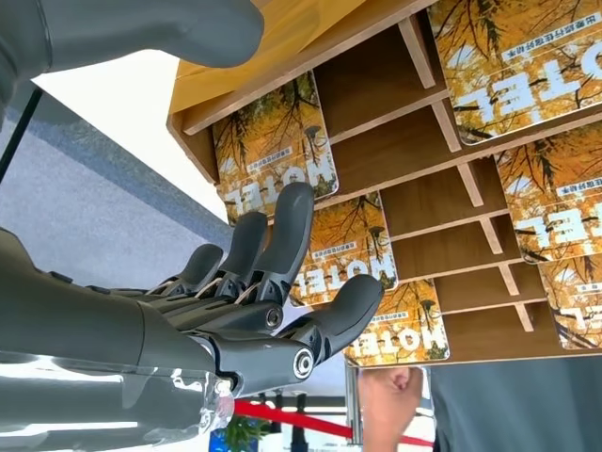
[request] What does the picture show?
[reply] A dark robotic hand is near a wooden rack with slots holding orange hotel cards, with a person's hand in the background.
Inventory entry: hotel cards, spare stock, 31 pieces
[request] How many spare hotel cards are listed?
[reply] 31 pieces
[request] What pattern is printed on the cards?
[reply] They show orange autumn trees with white lettering.
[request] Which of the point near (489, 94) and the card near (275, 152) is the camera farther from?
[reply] the card
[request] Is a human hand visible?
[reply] Yes, a person's hand is visible near the bottom.
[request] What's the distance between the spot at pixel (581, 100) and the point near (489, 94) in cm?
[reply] approx. 2.2 centimeters
